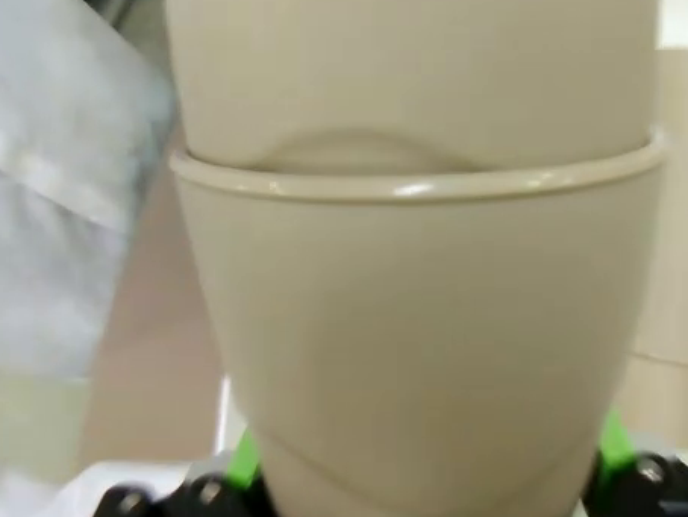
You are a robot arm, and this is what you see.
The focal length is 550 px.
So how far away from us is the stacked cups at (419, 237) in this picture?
0.061 metres.
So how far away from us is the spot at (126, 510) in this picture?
0.090 metres.
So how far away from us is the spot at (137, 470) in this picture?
0.471 metres.
